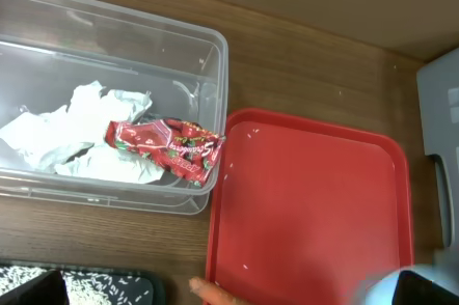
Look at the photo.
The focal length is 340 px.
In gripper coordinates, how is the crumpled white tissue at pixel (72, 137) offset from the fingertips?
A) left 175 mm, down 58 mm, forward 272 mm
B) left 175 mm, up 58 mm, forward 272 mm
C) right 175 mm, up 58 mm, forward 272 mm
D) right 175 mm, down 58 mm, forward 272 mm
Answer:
A)
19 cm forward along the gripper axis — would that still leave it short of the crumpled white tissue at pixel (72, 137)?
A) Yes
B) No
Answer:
A)
